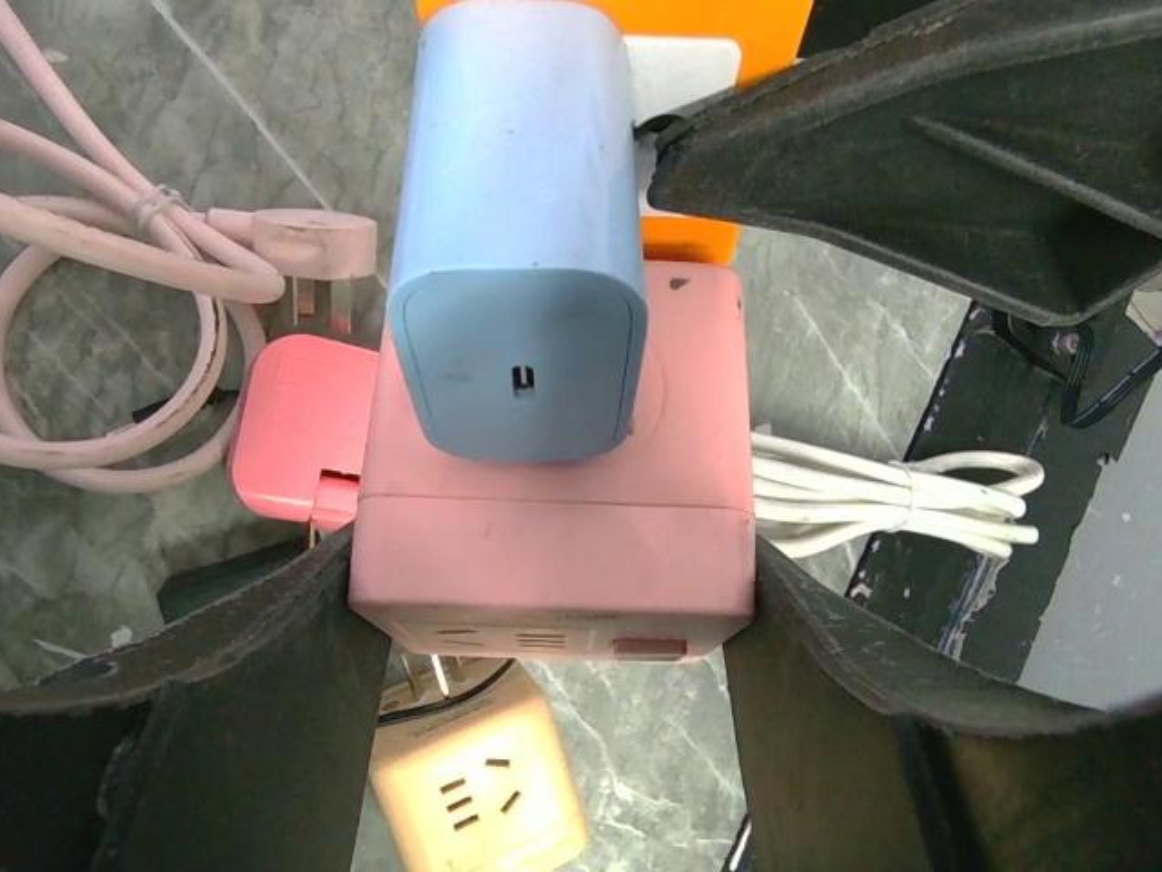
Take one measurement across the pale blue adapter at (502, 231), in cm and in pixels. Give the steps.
Actual size ≈ 2.5 cm
Opposite edges: (398, 231), (640, 231)
Size in the image = 640 − 398 = 242 px
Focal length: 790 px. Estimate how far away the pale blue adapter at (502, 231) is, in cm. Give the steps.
Distance = focal length × actual size ÷ size in the image = 790 × 2.5 ÷ 242 = 8.2 cm
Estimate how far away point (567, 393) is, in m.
0.10
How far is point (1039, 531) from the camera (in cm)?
38.3
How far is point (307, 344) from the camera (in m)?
0.23
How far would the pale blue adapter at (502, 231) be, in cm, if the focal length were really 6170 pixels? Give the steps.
Distance = focal length × actual size ÷ size in the image = 6170 × 2.5 ÷ 242 = 63.7 cm
